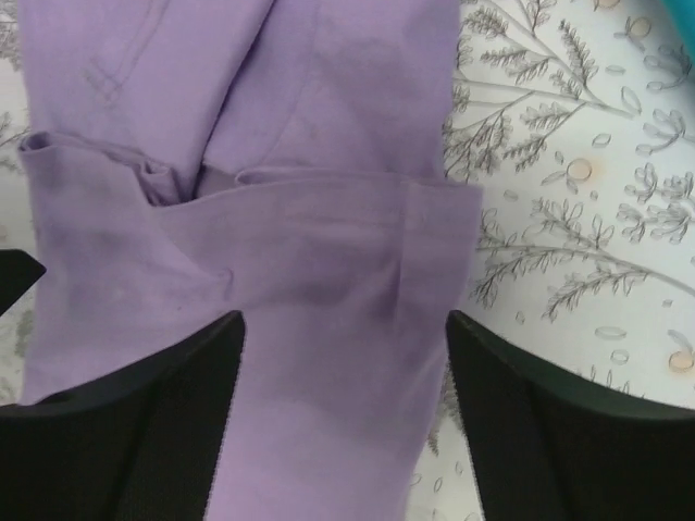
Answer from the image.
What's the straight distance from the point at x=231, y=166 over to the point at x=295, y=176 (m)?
0.045 m
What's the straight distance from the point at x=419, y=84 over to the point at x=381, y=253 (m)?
0.075 m
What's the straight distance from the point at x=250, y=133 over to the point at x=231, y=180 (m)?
0.026 m
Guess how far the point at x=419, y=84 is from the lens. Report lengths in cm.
18.4 cm
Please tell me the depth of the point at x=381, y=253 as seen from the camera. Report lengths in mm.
186 mm
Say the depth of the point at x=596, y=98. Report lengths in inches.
6.6 in
